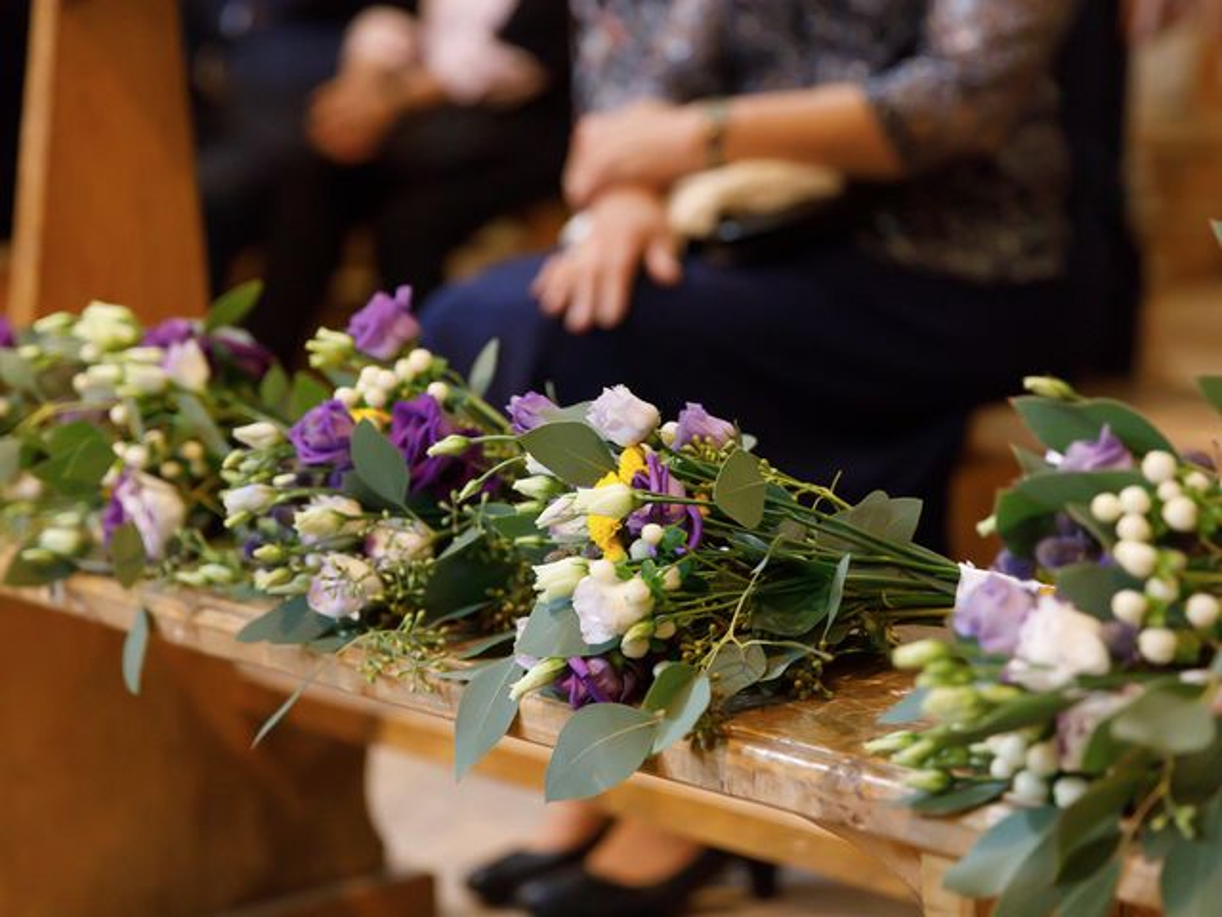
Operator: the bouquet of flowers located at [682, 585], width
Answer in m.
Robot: 0.21 meters
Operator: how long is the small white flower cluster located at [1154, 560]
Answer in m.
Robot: 0.11 meters
